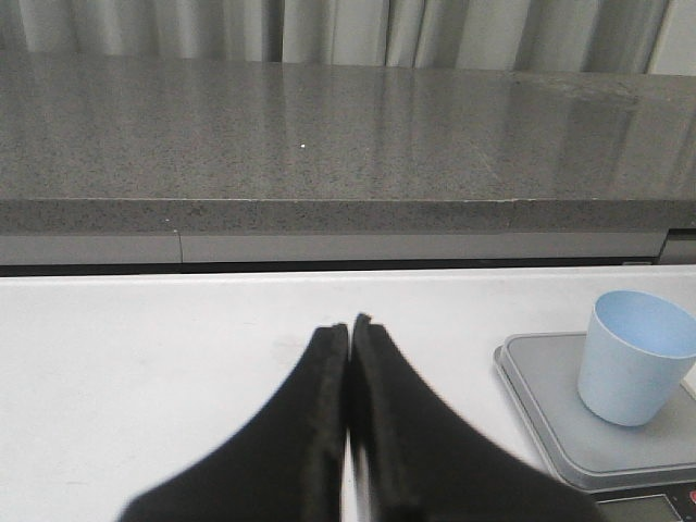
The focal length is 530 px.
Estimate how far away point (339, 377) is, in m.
0.10
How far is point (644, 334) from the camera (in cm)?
41.3
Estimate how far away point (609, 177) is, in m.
0.67
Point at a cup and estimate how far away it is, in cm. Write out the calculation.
Location: (636, 356)
Edge pixels: (623, 425), (652, 294)
Apparent size = sqrt((652 - 623)^2 + (425 - 294)^2) = 134 px
Real size ≈ 10.1 cm
Depth = focal length * real size / apparent size = 530 * 10.1 / 134 = 39.9 cm
